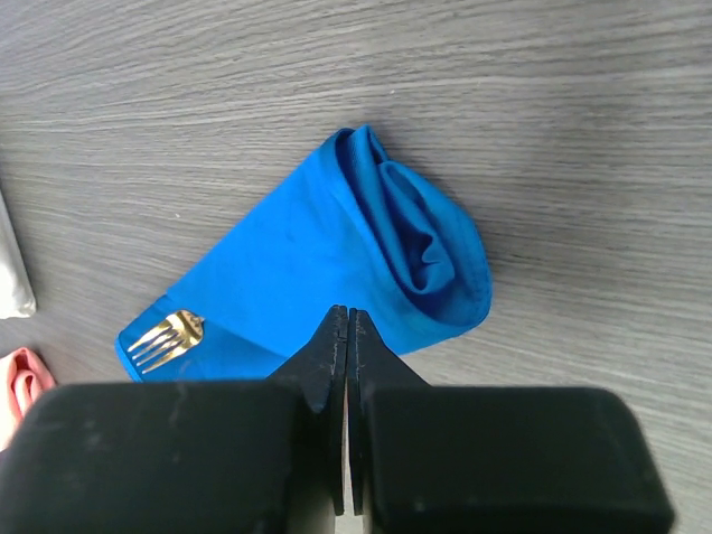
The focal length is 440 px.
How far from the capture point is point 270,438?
3.5cm

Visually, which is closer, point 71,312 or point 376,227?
point 376,227

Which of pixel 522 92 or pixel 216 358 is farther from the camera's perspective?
pixel 216 358

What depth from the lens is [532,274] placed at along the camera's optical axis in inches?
6.20

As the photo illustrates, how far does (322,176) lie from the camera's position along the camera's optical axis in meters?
0.166

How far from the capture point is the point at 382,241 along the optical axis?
0.155m

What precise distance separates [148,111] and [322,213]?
0.505 ft

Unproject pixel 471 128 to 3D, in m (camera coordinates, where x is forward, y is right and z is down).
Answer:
(0.155, 0.041, -0.049)

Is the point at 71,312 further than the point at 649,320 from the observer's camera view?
Yes

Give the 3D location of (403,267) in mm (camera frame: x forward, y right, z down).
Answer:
(152, 16, 0)

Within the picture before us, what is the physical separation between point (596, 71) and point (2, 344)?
67.0cm

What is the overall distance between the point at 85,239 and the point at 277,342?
22.5cm

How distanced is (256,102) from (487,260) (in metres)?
0.130

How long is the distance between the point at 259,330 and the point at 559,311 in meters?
0.136

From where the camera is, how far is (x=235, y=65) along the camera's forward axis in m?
0.209

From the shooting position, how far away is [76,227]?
34.6 cm

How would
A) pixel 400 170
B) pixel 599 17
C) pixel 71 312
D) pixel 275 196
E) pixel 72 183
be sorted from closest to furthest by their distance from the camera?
pixel 599 17 < pixel 400 170 < pixel 275 196 < pixel 72 183 < pixel 71 312

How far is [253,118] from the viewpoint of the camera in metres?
0.211

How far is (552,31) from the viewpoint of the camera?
0.439 feet

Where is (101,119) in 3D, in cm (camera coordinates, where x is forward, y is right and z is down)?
(28.5, -16.7, -9.7)

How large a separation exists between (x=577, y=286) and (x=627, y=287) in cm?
1.5

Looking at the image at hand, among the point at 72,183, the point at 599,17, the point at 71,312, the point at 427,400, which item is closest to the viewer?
the point at 427,400

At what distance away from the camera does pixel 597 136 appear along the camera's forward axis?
0.442 feet
